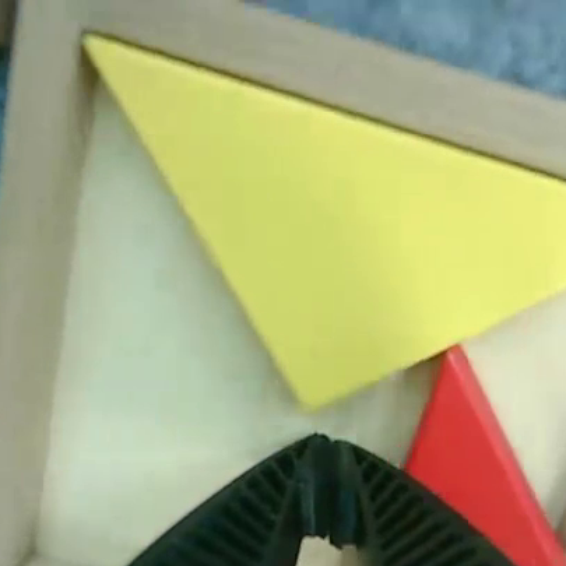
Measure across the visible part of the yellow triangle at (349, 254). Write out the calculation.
Actual size ≈ 4.6 cm
Endpoints: (304, 401), (389, 128)
Size in the image = √((389 − 304)² + (401 − 128)²) = 286 px
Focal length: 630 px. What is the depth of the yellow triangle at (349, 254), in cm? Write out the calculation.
Distance from the camera = focal length × actual size ÷ size in the image = 630 × 4.6 ÷ 286 = 10.1 cm
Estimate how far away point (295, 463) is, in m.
0.110
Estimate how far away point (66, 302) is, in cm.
11.3
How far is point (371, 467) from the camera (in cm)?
11.1
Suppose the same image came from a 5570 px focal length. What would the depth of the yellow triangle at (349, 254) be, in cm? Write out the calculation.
Distance from the camera = focal length × actual size ÷ size in the image = 5570 × 4.6 ÷ 286 = 89.6 cm
